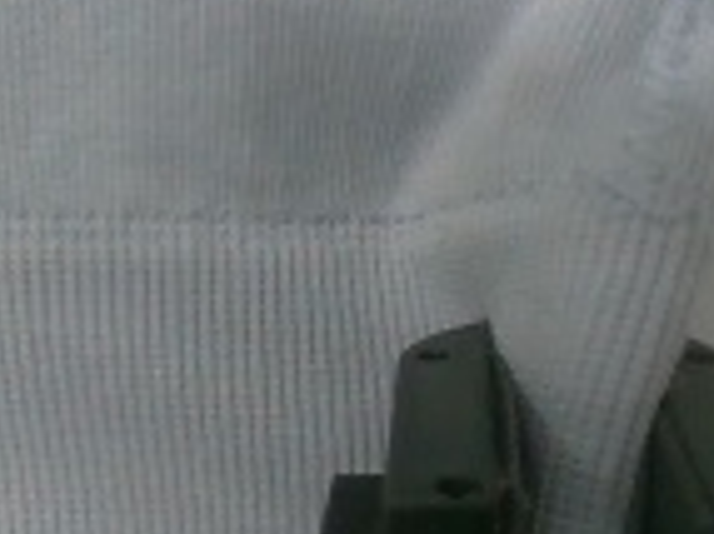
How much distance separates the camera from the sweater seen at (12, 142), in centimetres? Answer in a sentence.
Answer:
The distance between the lens and the sweater seen at (12, 142) is 13.7 centimetres.
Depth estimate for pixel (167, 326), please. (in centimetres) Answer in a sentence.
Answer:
Pixel (167, 326) appears at a camera distance of 12.8 centimetres.
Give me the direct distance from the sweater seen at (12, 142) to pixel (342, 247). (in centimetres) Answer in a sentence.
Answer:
distance from the sweater seen at (12, 142) to pixel (342, 247) is roughly 4.2 centimetres
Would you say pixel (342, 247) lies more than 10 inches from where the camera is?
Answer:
no
